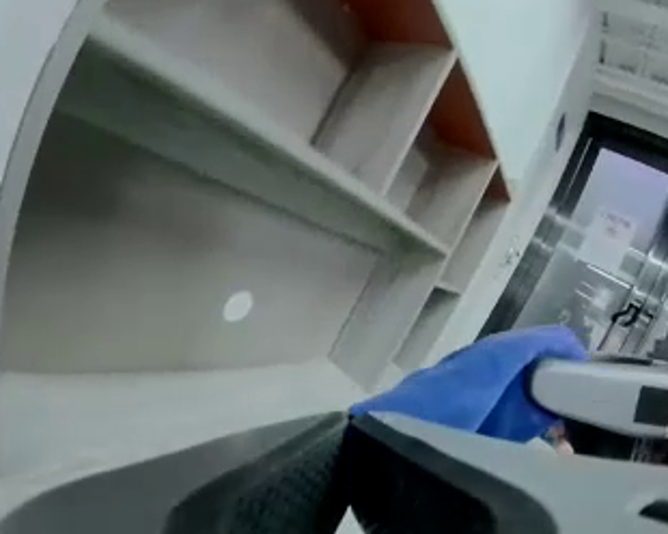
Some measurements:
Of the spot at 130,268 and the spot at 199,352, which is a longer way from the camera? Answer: The spot at 199,352
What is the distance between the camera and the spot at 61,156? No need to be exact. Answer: 9 inches
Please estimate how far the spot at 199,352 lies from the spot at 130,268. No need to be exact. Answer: 7 inches
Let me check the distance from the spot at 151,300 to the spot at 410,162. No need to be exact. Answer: 20 inches
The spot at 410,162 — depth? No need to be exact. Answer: 24 inches
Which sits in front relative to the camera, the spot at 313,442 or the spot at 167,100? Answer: The spot at 313,442
